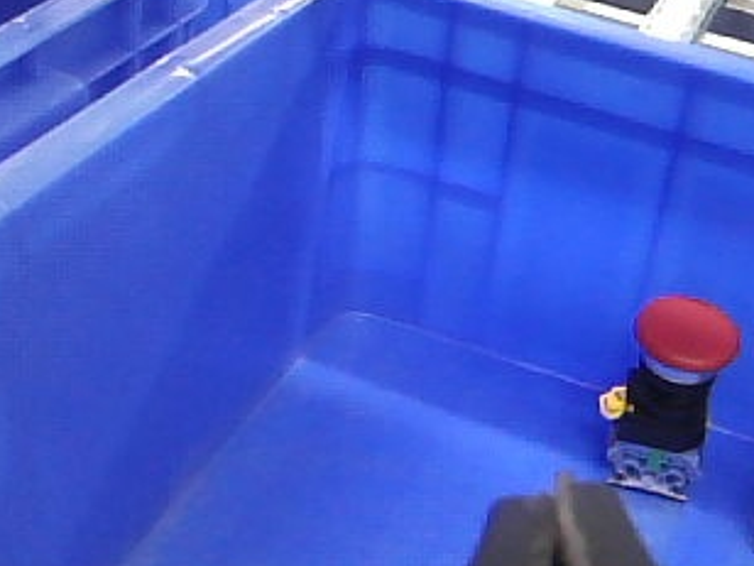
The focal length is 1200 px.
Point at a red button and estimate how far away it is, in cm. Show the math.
Pixel: (679, 329)
Endpoints: (640, 317), (738, 350)
Size in the image = √((738 - 640)² + (350 - 317)²) = 103 px
Actual size ≈ 3.6 cm
Depth = focal length · actual size / size in the image = 1200 · 3.6 / 103 = 41.9 cm
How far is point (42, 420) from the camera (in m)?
0.324
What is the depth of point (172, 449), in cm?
40.4
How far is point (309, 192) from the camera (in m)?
0.455
